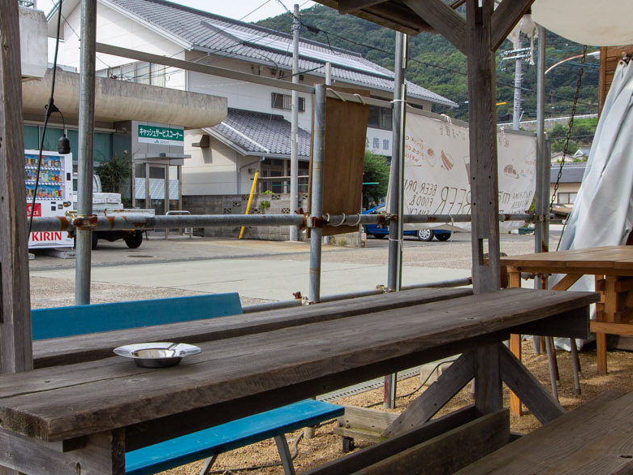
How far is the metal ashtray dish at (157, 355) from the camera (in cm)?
171.6
